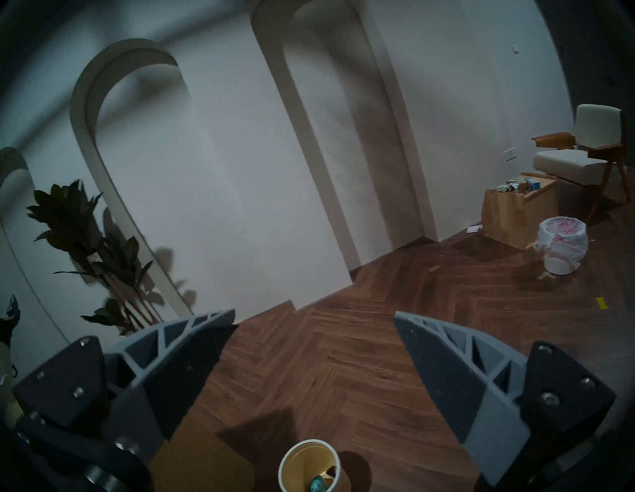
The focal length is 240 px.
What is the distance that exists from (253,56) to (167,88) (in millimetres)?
618

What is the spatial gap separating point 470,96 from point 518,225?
104.4 cm

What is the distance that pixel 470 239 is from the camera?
1.78 meters

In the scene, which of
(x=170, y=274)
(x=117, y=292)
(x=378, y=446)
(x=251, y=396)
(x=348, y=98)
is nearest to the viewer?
(x=378, y=446)

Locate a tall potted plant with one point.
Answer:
(103, 254)

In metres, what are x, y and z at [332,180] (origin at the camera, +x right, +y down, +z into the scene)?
(0.141, -0.499, 1.811)

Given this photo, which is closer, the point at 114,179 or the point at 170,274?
the point at 114,179

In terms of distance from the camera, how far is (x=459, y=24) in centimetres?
142.6

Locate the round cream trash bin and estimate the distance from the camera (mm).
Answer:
[285, 468], 690 mm

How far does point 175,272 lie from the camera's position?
5.829ft

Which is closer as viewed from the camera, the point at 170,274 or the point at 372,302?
the point at 372,302

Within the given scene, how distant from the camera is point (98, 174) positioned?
1.36 meters

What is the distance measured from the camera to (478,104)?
5.400ft

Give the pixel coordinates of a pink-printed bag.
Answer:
[561,245]

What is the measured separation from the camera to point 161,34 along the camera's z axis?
1138 millimetres

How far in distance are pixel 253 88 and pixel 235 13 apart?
498 millimetres

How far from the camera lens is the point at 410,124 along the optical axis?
1.61 meters

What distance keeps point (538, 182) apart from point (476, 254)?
620 millimetres

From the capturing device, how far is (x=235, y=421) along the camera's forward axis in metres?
1.14

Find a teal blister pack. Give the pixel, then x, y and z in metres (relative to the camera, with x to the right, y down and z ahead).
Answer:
(317, 485), at (0.012, 0.831, 0.703)

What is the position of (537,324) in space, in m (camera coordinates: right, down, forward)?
(1.049, 0.366, 0.953)

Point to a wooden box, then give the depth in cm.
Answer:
(519,212), 132.6 cm
